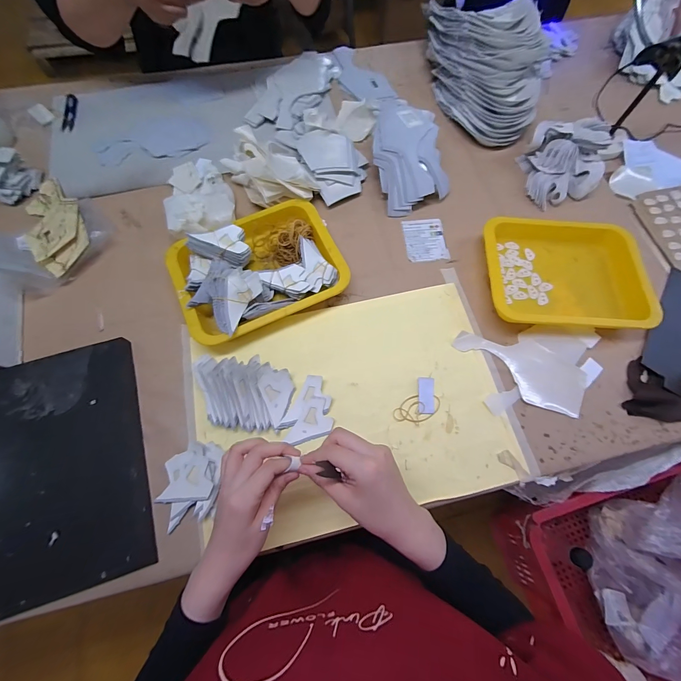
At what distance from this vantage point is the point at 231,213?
1.815 feet

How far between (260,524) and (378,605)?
0.426 feet

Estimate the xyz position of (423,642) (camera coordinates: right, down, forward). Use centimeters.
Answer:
(6.3, 22.8, 24.4)

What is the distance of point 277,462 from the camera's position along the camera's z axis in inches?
13.03

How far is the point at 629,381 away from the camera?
1.585 ft

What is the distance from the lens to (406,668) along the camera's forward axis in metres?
0.23

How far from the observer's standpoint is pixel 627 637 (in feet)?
2.12

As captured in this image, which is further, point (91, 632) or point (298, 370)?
point (91, 632)

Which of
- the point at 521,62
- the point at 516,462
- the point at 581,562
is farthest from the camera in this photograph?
the point at 521,62

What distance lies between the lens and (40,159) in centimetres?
61.7

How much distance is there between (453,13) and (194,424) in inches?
35.97

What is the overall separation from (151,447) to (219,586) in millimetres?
215

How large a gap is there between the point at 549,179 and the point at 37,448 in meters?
0.89

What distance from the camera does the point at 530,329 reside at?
0.51 meters

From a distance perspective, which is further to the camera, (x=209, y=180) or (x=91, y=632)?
(x=91, y=632)

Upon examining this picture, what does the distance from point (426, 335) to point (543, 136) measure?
0.43m

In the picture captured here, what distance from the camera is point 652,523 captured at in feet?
2.17

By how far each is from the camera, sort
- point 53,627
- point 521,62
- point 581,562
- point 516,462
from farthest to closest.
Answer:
point 53,627
point 521,62
point 581,562
point 516,462

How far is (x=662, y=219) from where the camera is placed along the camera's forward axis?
0.62 meters

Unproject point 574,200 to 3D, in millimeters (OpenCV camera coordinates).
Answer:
(433, -258, 590)

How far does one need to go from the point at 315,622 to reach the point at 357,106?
796 mm

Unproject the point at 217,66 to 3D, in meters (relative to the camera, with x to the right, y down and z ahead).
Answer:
(-0.269, -0.601, 0.715)
